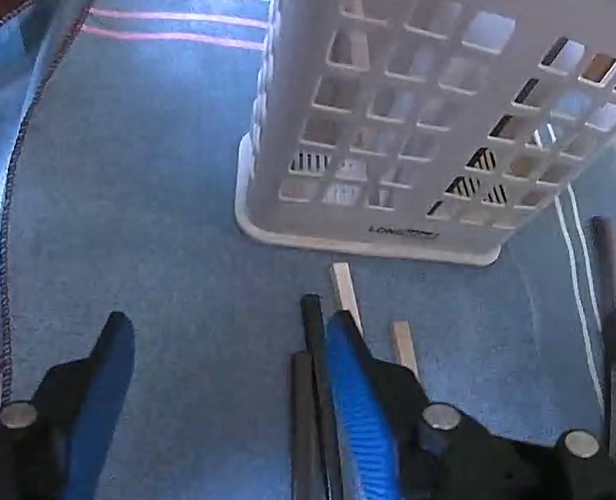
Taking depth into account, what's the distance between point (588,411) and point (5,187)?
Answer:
Approx. 29.2 cm
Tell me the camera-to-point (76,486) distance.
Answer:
Approx. 6.7 cm
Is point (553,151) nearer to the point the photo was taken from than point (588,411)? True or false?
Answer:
True
